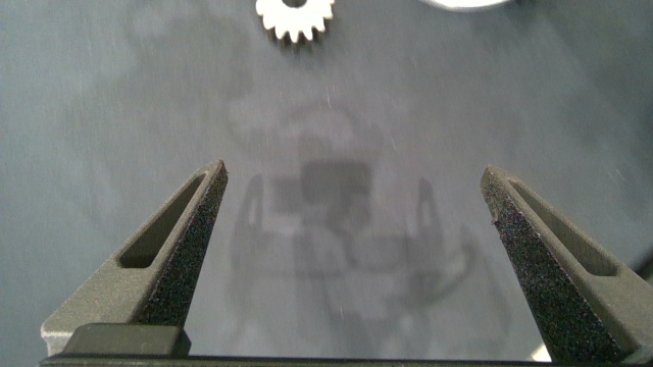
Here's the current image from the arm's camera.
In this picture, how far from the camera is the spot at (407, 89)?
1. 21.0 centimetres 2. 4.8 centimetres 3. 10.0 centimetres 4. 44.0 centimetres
1.

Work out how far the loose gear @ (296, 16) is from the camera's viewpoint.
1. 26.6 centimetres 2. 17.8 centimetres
2.

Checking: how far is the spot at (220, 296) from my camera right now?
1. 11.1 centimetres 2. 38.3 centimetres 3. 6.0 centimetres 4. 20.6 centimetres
4.

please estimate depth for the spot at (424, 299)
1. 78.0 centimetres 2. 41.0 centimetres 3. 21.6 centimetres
3.

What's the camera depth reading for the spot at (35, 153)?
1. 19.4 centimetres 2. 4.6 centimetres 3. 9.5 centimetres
1.

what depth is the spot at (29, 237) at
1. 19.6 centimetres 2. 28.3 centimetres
1.

